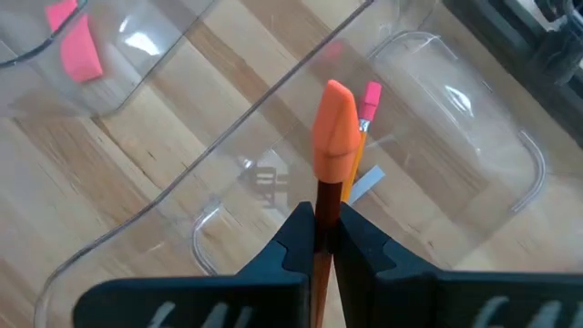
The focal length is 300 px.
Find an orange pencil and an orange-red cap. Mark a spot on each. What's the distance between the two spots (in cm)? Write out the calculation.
Orange pencil: at (367, 109), depth ≈ 20.5 cm
Orange-red cap: at (334, 130), depth ≈ 7.9 cm
Gap across the image ≈ 4.9 cm
Depth gap = 20.5 − 7.9 = 12.6 cm
Distance = √(gap across the image² + depth gap²) = √(4.9² + 12.6²) = 13.5 cm
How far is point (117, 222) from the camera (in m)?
0.219
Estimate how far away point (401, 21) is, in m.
0.202
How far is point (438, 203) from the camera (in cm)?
20.8
